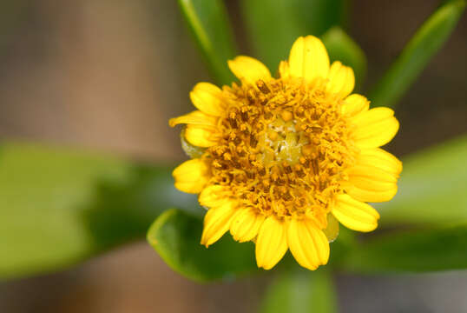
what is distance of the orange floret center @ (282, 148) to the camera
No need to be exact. Approximately 3 inches.
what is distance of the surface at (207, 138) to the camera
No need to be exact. Approximately 3 inches.
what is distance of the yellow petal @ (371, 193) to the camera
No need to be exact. Approximately 3 inches.
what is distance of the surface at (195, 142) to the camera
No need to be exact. Approximately 3 inches.
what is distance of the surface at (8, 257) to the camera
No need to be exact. Approximately 4 inches.
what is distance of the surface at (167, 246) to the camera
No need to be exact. Approximately 3 inches.
